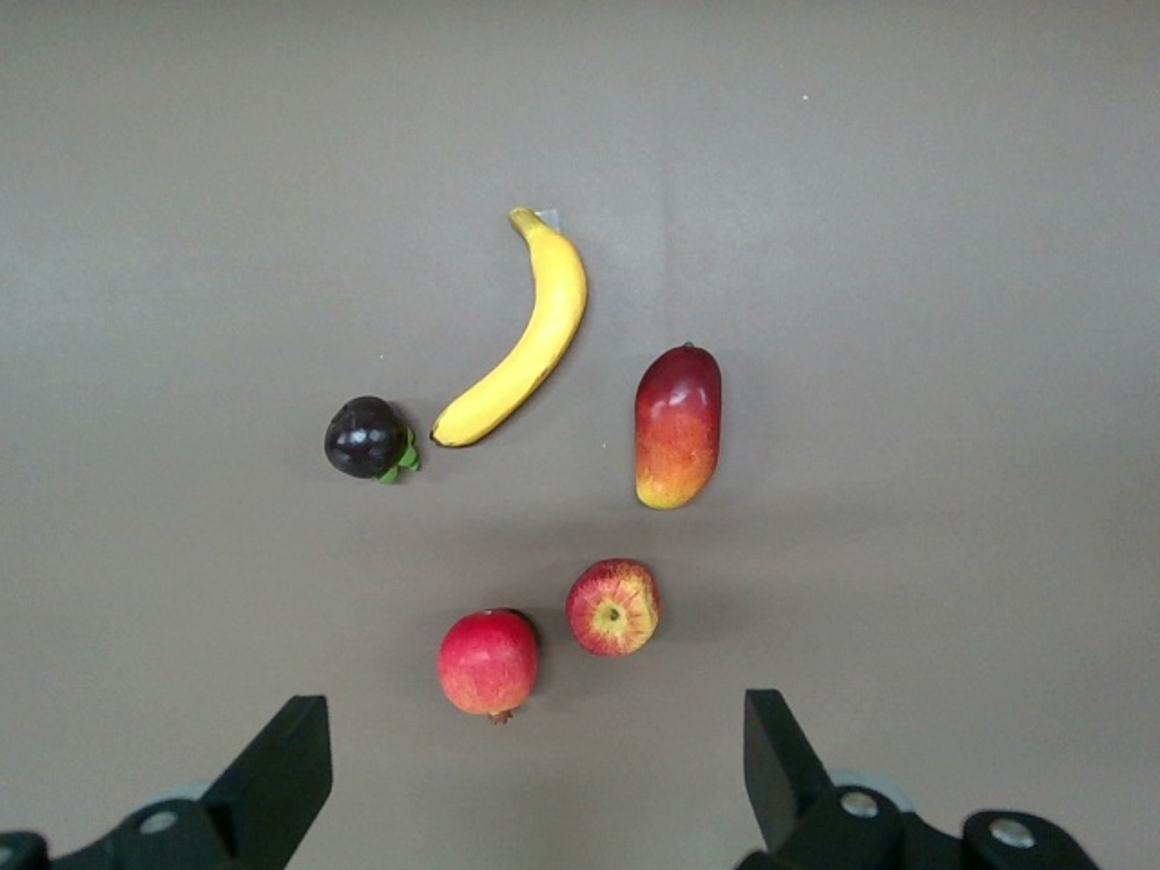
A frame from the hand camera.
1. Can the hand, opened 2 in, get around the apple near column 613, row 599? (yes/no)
no
